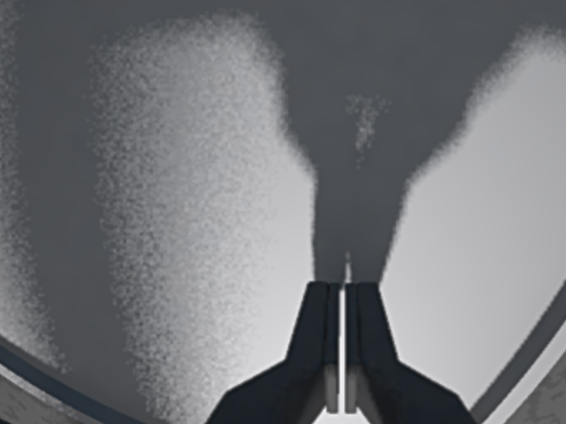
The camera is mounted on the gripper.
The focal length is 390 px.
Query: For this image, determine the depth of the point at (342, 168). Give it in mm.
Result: approx. 83 millimeters
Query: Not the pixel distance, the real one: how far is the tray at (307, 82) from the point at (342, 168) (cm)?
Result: approx. 2.0 centimeters
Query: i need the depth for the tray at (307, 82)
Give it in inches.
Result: approx. 3.0 inches
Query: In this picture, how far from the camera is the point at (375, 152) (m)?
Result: approx. 0.080 meters
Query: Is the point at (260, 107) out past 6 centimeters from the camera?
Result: yes
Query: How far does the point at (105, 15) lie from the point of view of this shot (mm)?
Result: approx. 77 millimeters
